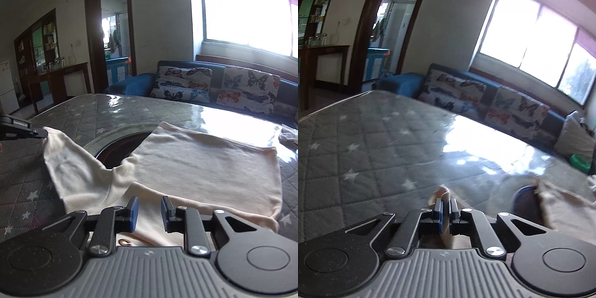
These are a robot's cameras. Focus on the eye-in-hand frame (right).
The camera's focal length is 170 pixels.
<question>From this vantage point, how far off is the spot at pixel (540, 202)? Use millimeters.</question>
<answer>299</answer>
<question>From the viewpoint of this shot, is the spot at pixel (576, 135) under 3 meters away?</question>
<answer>yes</answer>
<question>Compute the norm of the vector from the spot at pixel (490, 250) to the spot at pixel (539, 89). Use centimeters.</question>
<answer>274.2</answer>
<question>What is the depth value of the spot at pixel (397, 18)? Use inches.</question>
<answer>114.5</answer>
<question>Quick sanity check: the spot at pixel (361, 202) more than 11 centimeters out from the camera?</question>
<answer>yes</answer>
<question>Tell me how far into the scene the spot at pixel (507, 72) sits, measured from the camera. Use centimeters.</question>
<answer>221.9</answer>
